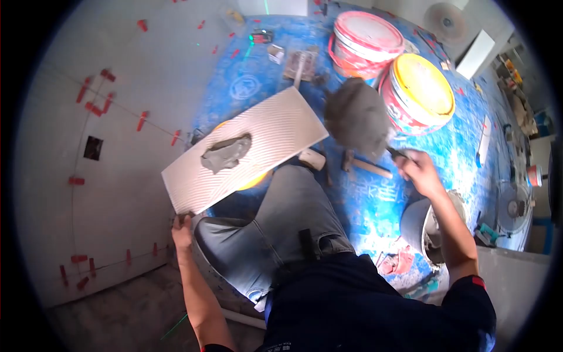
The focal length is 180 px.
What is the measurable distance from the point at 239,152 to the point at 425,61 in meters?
0.849

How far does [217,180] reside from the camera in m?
0.549

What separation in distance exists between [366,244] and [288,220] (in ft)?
1.490

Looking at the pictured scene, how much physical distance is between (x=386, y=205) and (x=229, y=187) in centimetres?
68.2

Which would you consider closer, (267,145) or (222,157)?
(222,157)

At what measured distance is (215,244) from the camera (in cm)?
50.0

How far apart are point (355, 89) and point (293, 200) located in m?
0.377

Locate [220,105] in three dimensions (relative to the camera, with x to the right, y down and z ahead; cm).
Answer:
(-35.5, -39.9, 84.5)

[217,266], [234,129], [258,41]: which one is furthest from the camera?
[258,41]

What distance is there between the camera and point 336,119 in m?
0.296

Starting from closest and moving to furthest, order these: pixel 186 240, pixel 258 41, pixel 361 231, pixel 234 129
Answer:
1. pixel 186 240
2. pixel 234 129
3. pixel 361 231
4. pixel 258 41

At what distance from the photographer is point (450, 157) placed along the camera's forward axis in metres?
0.745

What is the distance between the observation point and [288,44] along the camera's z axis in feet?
2.811

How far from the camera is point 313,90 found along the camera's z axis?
72.7 cm

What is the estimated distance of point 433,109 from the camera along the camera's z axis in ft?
1.469

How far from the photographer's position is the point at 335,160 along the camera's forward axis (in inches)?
30.61

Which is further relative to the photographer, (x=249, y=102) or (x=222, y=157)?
(x=249, y=102)

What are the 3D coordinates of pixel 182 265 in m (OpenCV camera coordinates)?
(-0.285, 0.228, 0.389)

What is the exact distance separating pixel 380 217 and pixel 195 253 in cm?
90.4

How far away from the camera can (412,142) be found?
0.773 metres

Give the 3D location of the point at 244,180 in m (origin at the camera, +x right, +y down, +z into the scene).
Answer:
(-0.136, 0.000, 0.550)

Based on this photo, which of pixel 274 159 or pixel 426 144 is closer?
pixel 274 159

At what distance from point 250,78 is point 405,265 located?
1.264m
